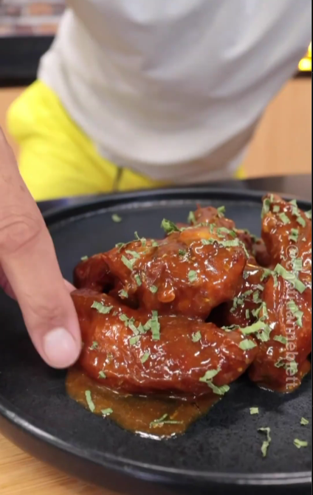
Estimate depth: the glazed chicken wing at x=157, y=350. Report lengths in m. Around 0.360 m
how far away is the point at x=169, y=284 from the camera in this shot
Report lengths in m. Around 0.370 m
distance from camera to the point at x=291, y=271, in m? Around 0.388 m
